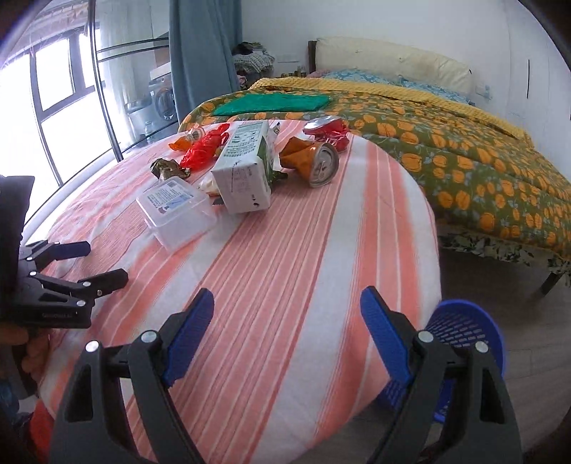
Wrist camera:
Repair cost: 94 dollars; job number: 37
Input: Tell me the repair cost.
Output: The repair cost is 94 dollars.
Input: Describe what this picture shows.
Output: A cluster of small items sits on a table with a striped cloth, with black gripper fingers in the foreground, another gripper at the left, and a bed behind.
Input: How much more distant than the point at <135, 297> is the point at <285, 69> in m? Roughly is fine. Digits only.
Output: 1.85
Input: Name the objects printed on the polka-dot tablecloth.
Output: The tablecloth is striped, not polka-dot.
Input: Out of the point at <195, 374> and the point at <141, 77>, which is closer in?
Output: point at <195, 374>
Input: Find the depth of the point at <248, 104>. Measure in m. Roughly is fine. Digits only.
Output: 0.63
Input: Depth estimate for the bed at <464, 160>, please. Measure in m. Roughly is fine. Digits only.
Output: 0.38
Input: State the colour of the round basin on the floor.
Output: The round basin is blue.
